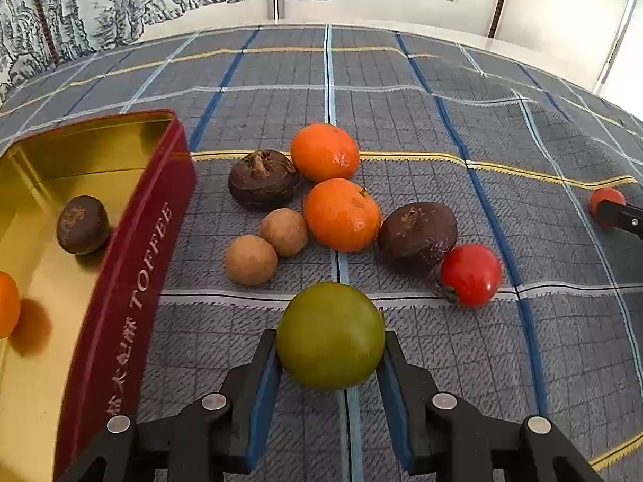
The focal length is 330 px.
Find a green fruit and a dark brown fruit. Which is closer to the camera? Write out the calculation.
Green fruit: at (330, 335), depth ≈ 9.2 cm
Dark brown fruit: at (262, 179), depth ≈ 17.2 cm
Compare the depths: 9.2 < 17.2
Closer: green fruit
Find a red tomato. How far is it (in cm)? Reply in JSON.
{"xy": [471, 270], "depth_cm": 14.2}
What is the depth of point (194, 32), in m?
0.404
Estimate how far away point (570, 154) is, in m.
0.249
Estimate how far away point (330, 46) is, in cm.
34.9
